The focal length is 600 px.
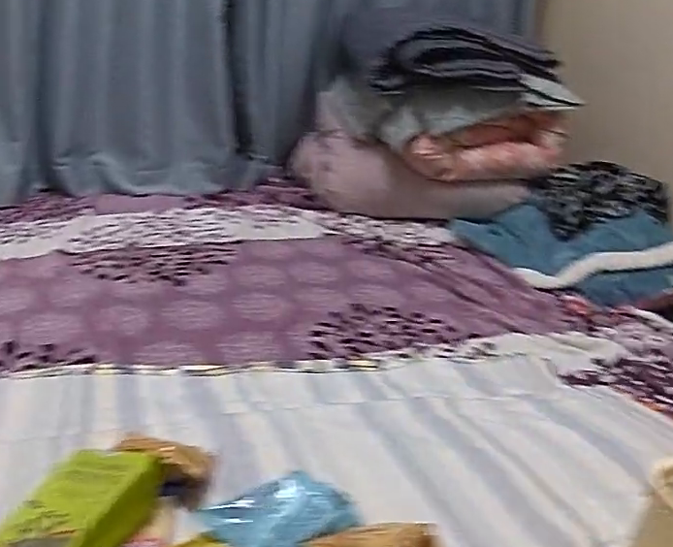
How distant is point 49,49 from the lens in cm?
130.6

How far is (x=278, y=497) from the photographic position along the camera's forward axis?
0.40 meters

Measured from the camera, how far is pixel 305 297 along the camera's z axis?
3.425 ft

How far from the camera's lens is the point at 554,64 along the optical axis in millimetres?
1429

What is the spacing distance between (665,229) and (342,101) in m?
0.89

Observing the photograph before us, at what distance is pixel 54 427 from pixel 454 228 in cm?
108.7

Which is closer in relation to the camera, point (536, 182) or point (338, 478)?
point (338, 478)

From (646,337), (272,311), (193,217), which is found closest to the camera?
(272,311)

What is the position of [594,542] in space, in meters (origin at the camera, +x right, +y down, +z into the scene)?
(0.220, 0.214, 0.428)

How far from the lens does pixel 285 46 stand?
61.19 inches

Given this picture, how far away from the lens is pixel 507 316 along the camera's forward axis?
1.07m

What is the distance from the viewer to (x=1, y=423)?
58.3cm

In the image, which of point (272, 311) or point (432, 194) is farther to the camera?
point (432, 194)

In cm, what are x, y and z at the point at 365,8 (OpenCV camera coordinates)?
(9.0, -81.4, 169.4)

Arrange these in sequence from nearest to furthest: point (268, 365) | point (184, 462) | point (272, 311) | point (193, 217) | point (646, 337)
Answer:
point (184, 462)
point (268, 365)
point (272, 311)
point (646, 337)
point (193, 217)

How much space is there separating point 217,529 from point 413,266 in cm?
92.3

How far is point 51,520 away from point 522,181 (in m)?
1.42

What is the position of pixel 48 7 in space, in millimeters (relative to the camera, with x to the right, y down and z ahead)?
(-696, -704, 1272)

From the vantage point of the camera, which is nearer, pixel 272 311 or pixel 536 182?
pixel 272 311

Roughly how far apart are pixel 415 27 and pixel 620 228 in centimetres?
67.4

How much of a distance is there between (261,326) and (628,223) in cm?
95.8

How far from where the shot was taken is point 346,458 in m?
0.53

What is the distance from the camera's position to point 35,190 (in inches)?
56.47
